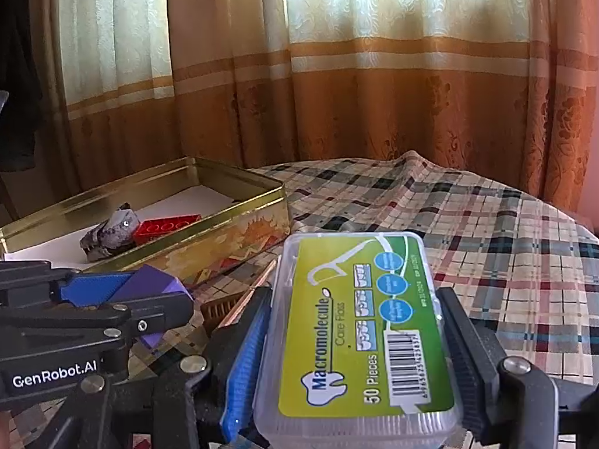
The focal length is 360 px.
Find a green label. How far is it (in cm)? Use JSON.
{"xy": [362, 352], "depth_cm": 8.7}
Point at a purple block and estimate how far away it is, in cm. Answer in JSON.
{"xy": [148, 280], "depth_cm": 16.7}
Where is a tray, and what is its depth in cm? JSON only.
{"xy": [252, 223], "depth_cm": 29.6}
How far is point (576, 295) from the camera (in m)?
0.204
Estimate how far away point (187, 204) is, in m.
0.395
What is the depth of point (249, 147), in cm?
86.9
